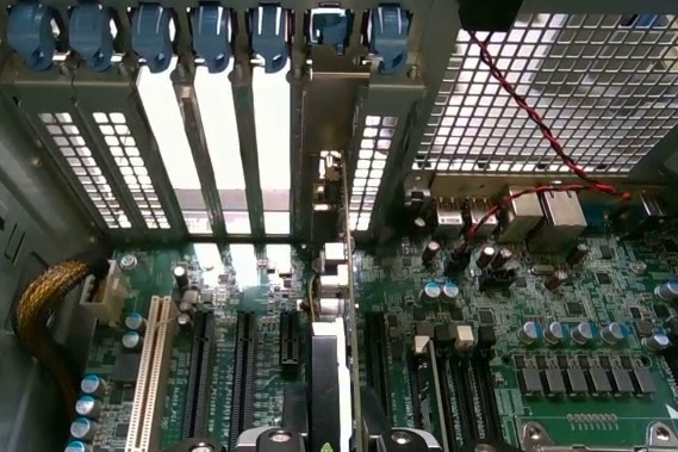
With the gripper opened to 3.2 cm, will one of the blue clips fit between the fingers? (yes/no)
Yes.
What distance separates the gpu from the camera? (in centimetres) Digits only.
14.0
